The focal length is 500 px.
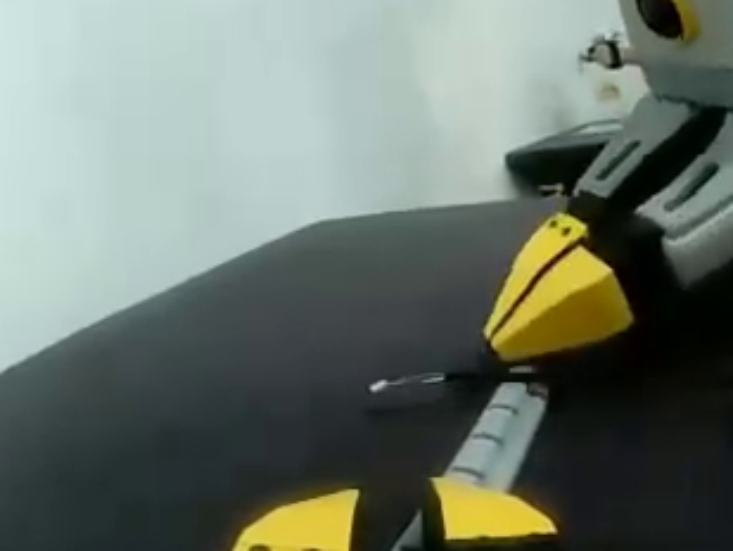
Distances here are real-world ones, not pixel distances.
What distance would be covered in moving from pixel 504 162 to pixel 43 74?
41.78 inches

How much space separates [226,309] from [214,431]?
0.619 feet

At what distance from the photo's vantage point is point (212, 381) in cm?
25.5

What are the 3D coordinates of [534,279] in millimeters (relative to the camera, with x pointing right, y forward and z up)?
(59, 169, -1)

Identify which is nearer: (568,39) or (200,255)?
(200,255)

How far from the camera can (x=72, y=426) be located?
230mm

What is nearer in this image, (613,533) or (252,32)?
(613,533)

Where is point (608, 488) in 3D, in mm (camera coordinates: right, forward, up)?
(67, 120, -60)

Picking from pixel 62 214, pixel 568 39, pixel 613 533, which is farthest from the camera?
pixel 568 39

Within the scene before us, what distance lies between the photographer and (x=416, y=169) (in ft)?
2.949

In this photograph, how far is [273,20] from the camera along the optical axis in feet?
2.051

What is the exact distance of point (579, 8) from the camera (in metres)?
1.829

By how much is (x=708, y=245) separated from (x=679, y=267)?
0.012 m

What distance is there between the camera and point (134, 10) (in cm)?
45.9

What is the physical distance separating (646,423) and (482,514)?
3.34 inches

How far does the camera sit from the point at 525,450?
0.148m

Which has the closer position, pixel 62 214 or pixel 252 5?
pixel 62 214

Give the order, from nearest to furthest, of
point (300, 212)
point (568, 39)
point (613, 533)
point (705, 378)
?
point (613, 533)
point (705, 378)
point (300, 212)
point (568, 39)

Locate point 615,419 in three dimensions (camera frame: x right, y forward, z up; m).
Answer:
(0.084, 0.149, -0.049)

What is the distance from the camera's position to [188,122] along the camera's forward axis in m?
0.533

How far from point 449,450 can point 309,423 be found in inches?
2.44

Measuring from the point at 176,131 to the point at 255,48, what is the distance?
17.3cm

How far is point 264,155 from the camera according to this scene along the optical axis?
2.059ft
